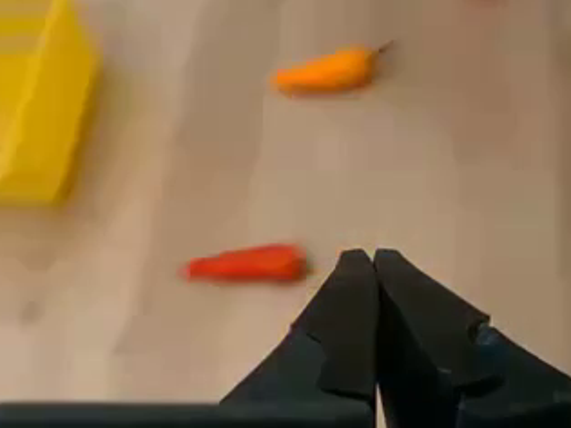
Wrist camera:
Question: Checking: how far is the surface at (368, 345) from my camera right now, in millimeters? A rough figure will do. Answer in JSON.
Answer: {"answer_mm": 70}

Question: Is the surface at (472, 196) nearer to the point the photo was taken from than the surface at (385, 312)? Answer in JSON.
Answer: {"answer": false}

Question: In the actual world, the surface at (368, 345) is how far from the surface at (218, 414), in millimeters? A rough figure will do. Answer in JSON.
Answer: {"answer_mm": 37}

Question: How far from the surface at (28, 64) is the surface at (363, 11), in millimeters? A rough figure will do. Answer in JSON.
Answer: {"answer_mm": 192}

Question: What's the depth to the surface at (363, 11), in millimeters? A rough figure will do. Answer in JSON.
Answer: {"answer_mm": 306}

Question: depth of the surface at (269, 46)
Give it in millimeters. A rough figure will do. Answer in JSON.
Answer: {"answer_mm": 310}

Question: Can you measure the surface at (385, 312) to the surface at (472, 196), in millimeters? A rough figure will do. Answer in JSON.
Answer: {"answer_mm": 191}

